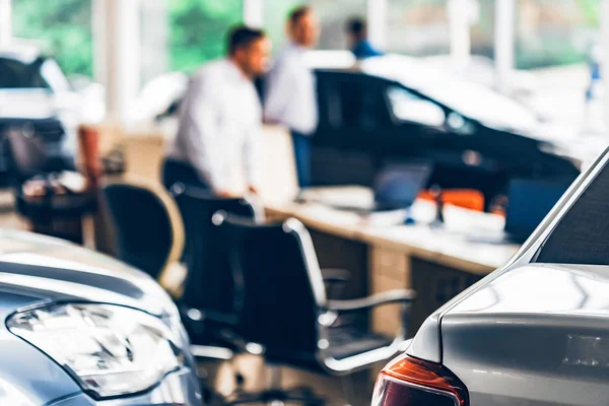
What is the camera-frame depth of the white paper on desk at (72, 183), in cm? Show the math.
Edge pixels: (57, 181), (87, 181)
Physical size parallel to the image plane ≈ 21.2 cm
Size in the image = 87 - 57 = 30 px
Focal length ≈ 1380 px
Distance = focal length × physical size / size in the image = 1380 × 21.2 / 30 = 975.2 cm
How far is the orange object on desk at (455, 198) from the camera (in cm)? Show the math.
Edge pixels: (419, 192), (484, 204)
Physical size parallel to the image plane ≈ 36.3 cm
Size in the image = √((484 - 419)² + (204 - 192)²) = 66 px
Distance = focal length × physical size / size in the image = 1380 × 36.3 / 66 = 759.0 cm
